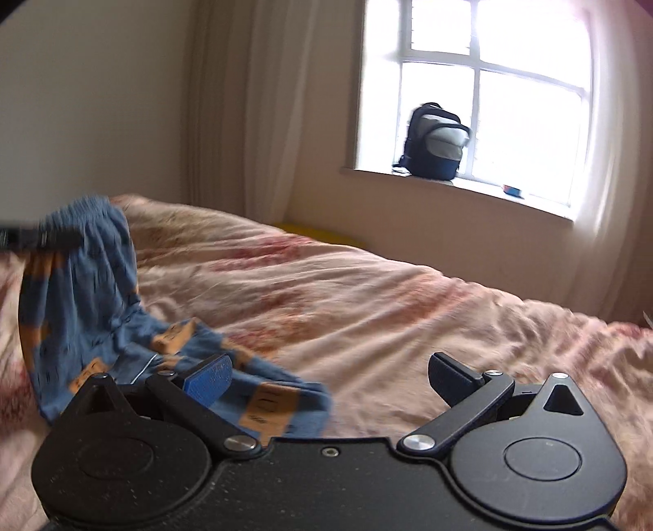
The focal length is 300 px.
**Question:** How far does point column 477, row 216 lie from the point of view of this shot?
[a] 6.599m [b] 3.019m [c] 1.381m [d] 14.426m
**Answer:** c

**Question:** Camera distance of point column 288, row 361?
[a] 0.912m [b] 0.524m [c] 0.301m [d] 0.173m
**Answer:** c

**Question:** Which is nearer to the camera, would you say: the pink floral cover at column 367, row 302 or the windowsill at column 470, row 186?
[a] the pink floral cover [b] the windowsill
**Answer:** a

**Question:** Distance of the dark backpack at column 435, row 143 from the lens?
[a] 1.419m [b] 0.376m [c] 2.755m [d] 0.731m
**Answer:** a

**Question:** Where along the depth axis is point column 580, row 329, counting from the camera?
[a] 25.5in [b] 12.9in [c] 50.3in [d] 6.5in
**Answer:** b

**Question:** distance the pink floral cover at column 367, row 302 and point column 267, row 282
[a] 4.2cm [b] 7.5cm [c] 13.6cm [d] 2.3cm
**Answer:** c

